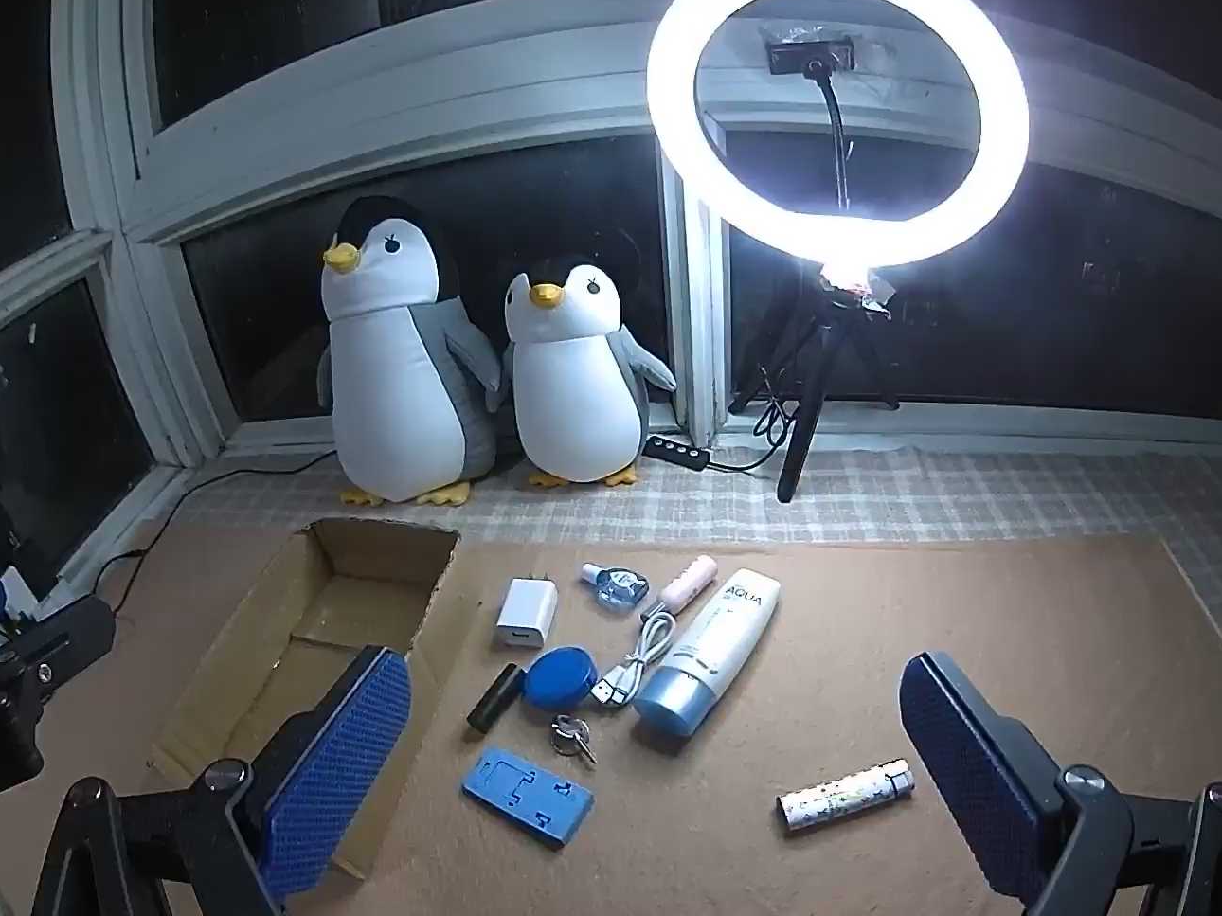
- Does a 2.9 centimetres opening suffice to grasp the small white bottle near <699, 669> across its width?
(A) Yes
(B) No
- B
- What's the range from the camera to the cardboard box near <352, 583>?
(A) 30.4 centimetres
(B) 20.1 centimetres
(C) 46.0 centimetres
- C
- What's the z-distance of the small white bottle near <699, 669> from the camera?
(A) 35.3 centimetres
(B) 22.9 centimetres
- A
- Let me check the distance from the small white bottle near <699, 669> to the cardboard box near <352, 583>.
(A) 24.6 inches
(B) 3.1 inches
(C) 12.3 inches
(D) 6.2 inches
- C
